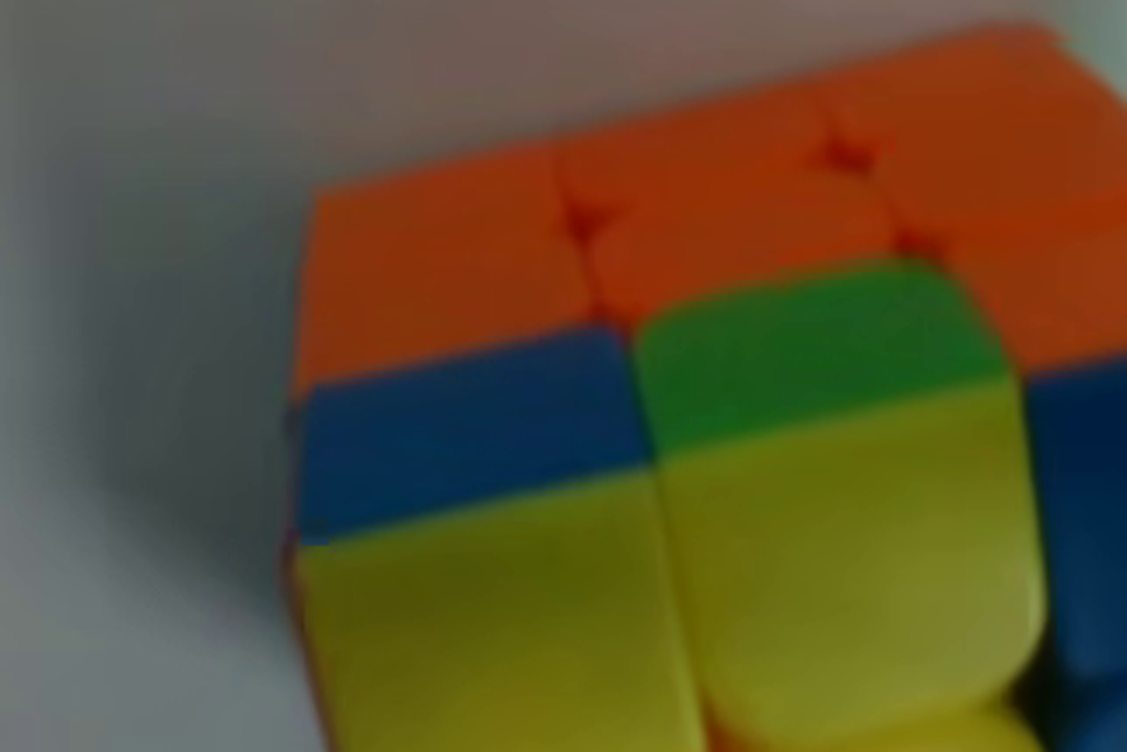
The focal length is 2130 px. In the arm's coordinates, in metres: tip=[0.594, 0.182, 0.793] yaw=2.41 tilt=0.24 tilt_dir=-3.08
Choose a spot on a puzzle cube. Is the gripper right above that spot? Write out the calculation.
Puzzle cube: at (834, 557)
Spot straight below the gripper: (853, 710)
Offset right in the picture ≈ -0.002 m
Offset up in the picture ≈ 0.013 m
Picture right, in the arm's axes = (cos(yaw), sin(yaw)) = (cos(2.41), sin(2.41)) = (-0.744, 0.668)
Picture up, in the arm's axes = (-sin(yaw), cos(yaw)) = (-0.668, -0.744)
Move = offset right × picture right + offset up × picture up = -0.002 × (-0.744, 0.668) + 0.013 × (-0.668, -0.744) = (-0.007, -0.011) m
Goal = tip + move = (0.594, 0.182) + (-0.007, -0.011) = (0.587, 0.171) m
Length of the move = √((-0.007)² + (-0.011)²) = 0.013 m
Lined up (within 0.02 m)? 0.013 < 0.02, so yes
